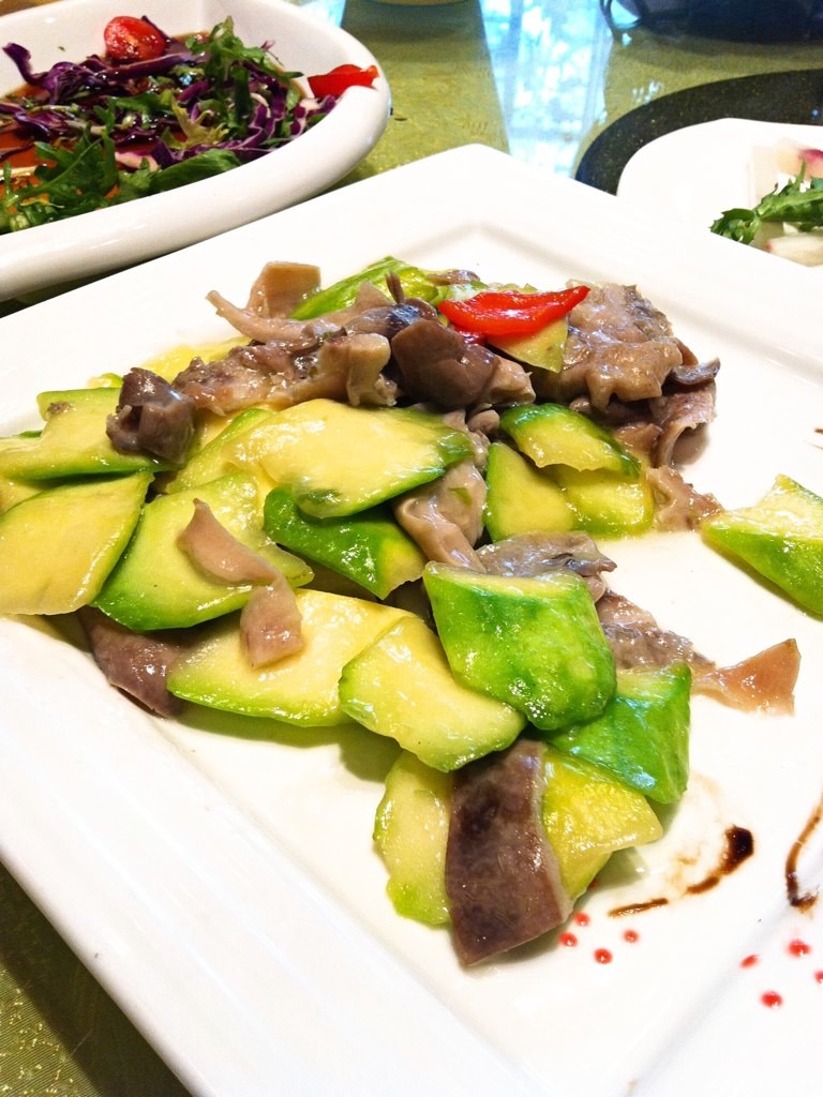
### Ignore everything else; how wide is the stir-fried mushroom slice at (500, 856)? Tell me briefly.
Roughly 0.8 in.

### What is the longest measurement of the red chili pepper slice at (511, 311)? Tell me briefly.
Probably 1.4 in.

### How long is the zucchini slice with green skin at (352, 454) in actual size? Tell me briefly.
Around 2.1 in long.

